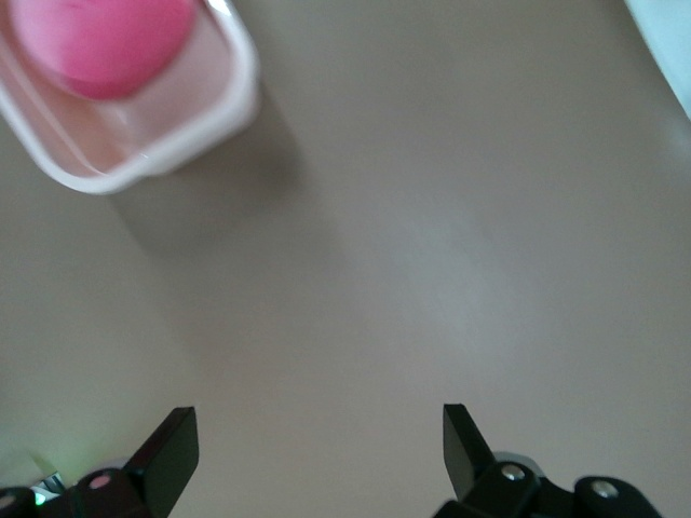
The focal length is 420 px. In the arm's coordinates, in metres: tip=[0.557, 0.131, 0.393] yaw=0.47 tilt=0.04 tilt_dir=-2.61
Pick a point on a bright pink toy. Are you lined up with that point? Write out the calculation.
Bright pink toy: pixel (99, 49)
Spot straight below the gripper: (348, 270)
Error right in the picture: about -0.244 m
Error up in the picture: about 0.243 m
Picture right, in the arm's axes = (cos(yaw), sin(yaw)) = (cos(0.47), sin(0.47)) = (0.892, 0.453)
Picture up, in the arm's axes = (-sin(yaw), cos(yaw)) = (-0.453, 0.892)
Move = error right * picture right + error up * picture up = -0.244 * (0.892, 0.453) + 0.243 * (-0.453, 0.892) = (-0.328, 0.106) m
Target = tip + move = (0.557, 0.131) + (-0.328, 0.106) = (0.229, 0.237) m
Length of the move = sqrt((-0.328)^2 + 0.106^2) = 0.345 m
Lined up (within 0.02 m)? 0.345 >= 0.02, so no
